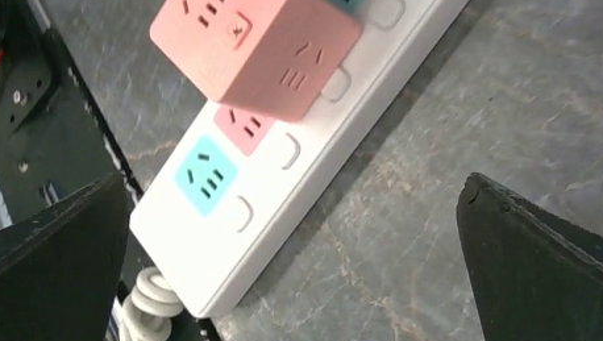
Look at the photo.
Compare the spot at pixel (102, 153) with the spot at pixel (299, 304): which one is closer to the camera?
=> spot at pixel (299, 304)
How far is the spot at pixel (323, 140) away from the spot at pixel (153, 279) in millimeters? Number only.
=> 136
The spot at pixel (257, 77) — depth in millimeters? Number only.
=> 234
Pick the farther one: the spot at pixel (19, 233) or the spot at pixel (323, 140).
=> spot at pixel (323, 140)
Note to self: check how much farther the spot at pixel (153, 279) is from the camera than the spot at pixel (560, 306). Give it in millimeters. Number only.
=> 238
